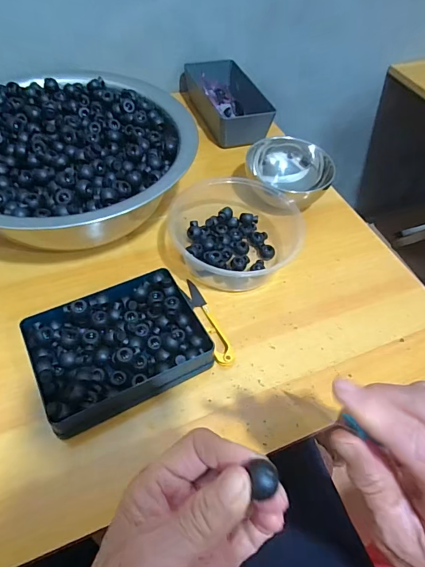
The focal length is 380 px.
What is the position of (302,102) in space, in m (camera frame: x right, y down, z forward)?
(0.187, -0.374, 0.781)

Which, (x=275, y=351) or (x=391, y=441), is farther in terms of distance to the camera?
(x=275, y=351)

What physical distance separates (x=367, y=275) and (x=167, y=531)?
355 millimetres

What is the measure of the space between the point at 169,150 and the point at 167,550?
38.0cm

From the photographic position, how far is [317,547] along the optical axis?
351mm

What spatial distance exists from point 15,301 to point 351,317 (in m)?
0.353

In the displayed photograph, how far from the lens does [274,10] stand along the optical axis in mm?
638

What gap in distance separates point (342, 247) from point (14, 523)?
417 millimetres

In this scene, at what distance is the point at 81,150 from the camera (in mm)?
400

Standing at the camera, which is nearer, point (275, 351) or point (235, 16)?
point (275, 351)

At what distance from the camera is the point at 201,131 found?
0.592 m

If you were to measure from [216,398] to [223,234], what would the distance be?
19.5 cm

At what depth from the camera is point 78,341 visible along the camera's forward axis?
13.18 inches

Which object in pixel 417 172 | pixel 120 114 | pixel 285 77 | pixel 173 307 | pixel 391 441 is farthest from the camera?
pixel 417 172

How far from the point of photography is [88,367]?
32.8 cm

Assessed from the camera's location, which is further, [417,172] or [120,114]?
[417,172]

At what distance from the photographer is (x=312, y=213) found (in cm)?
49.0

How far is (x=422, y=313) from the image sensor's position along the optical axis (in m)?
0.409

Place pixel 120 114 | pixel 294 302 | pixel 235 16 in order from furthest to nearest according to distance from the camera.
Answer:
pixel 235 16 → pixel 120 114 → pixel 294 302

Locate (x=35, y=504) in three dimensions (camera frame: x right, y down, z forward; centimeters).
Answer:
(-12.8, 16.0, 27.5)

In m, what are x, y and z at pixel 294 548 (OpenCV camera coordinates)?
(0.077, 0.246, 0.353)

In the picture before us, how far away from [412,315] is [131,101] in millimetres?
410

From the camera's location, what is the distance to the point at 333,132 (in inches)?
34.19
